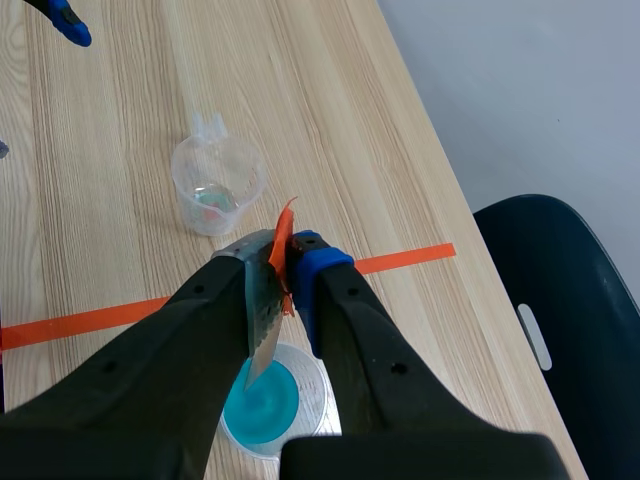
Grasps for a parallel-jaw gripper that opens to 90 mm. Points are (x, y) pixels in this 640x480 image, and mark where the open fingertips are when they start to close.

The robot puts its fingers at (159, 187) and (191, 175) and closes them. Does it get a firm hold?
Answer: Yes

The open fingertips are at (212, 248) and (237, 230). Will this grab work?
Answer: No

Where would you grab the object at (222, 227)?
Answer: [[159, 192], [192, 176]]

